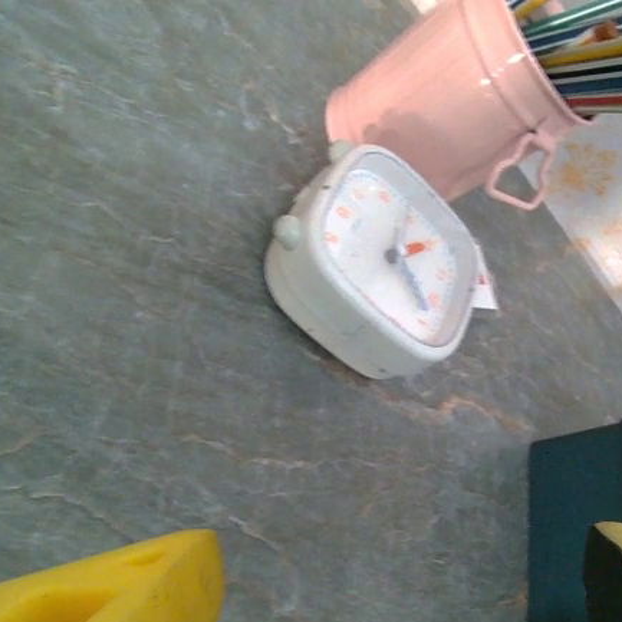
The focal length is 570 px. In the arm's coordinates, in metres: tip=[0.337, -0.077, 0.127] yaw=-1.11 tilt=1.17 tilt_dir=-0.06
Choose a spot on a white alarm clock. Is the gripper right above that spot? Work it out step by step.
White alarm clock: pixel (379, 262)
Spot straight below the gripper: (103, 589)
Error right in the image ≈ 0.072 m
Error up in the image ≈ 0.133 m
Image right, in the arm's axes = (cos(yaw), sin(yaw)) = (cos(-1.11), sin(-1.11)) = (0.445, -0.896)
Image up, in the arm's axes = (-sin(yaw), cos(yaw)) = (0.896, 0.445)
Move = error right × image right + error up × image up = 0.072 × (0.445, -0.896) + 0.133 × (0.896, 0.445) = (0.151, -0.005) m
Goal = tip + move = (0.337, -0.077) + (0.151, -0.005) = (0.488, -0.082) m
Length of the move = √(0.151² + (-0.005)²) = 0.151 m
Lined up (within 0.02 m)? 0.151 ≥ 0.02, so no
